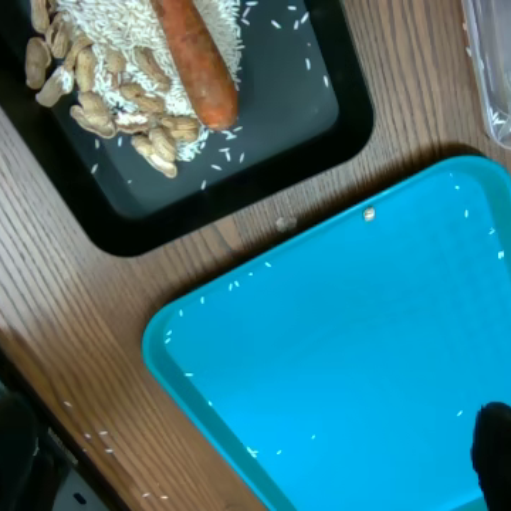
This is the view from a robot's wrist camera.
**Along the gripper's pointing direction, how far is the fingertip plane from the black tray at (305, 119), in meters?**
0.237 meters

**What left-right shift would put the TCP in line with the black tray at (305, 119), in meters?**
0.033 meters right

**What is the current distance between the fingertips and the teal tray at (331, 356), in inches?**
12.0 inches

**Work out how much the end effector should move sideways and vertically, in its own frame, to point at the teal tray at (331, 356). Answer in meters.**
0.064 meters right / 0.175 meters down

